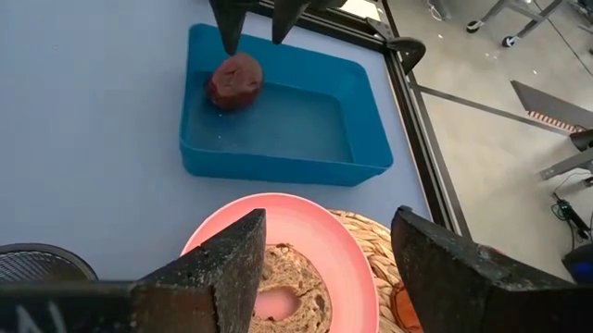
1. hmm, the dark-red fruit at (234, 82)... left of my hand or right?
left
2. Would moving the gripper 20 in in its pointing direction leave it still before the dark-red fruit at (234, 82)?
no
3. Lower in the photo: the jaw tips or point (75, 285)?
point (75, 285)
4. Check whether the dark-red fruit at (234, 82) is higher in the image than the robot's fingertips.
yes
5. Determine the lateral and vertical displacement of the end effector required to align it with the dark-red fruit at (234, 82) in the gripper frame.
left: 3.4 in / up: 1.0 in
